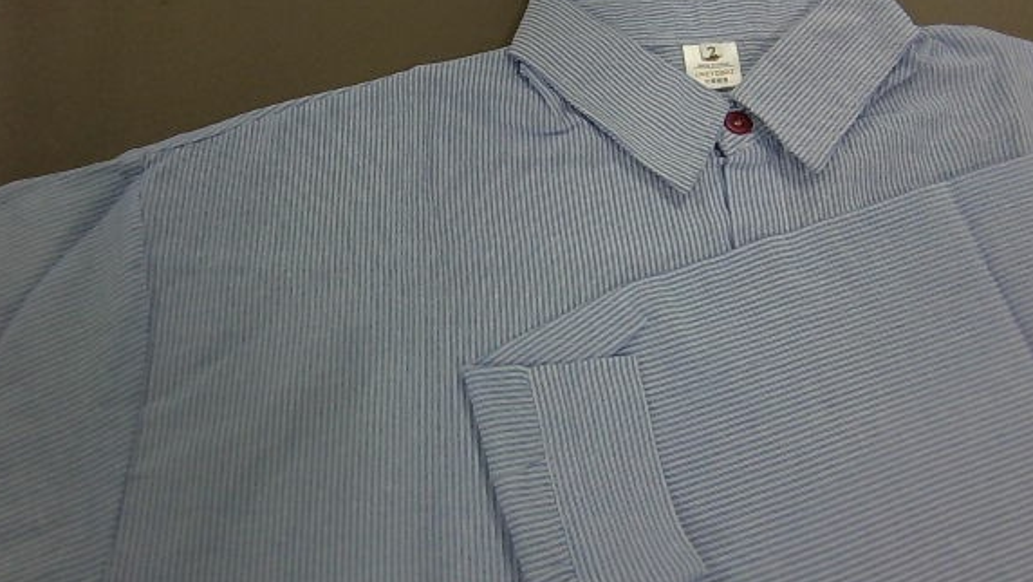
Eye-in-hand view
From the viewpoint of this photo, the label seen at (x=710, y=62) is 0.40m away.
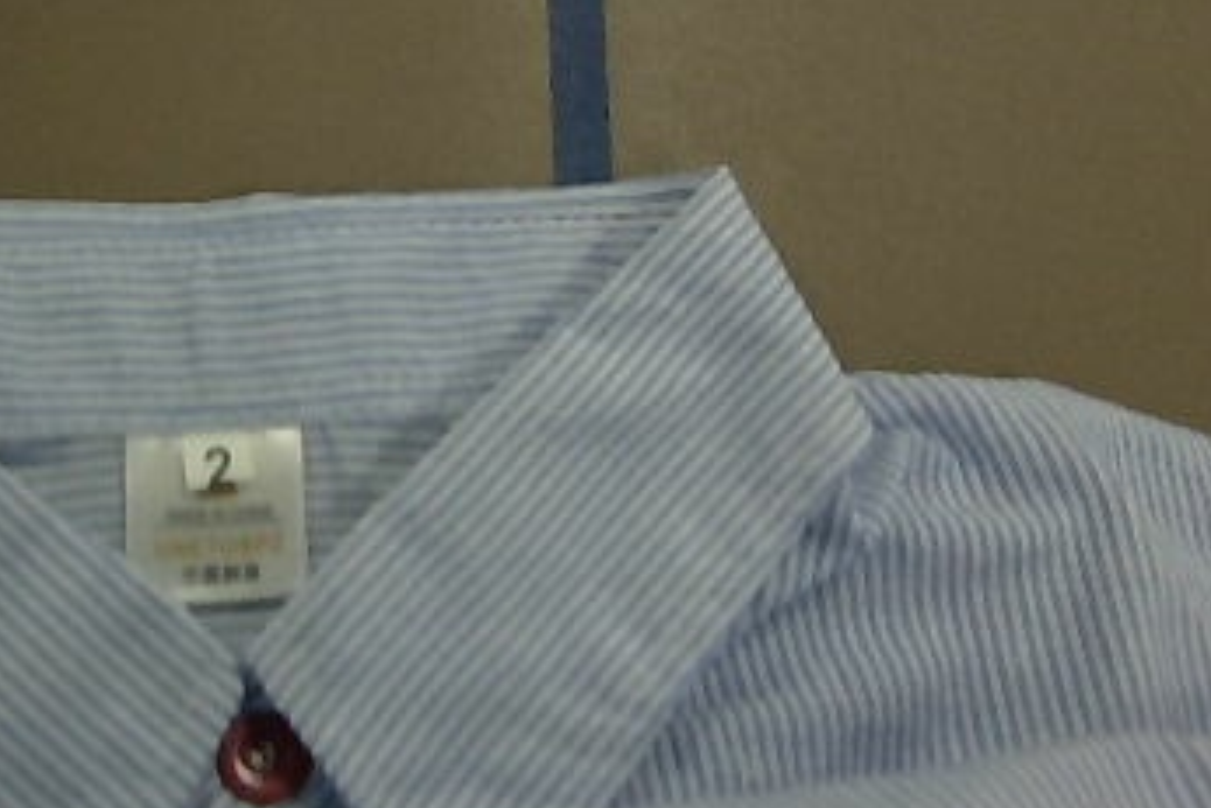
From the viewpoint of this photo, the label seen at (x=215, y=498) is 0.23m away.
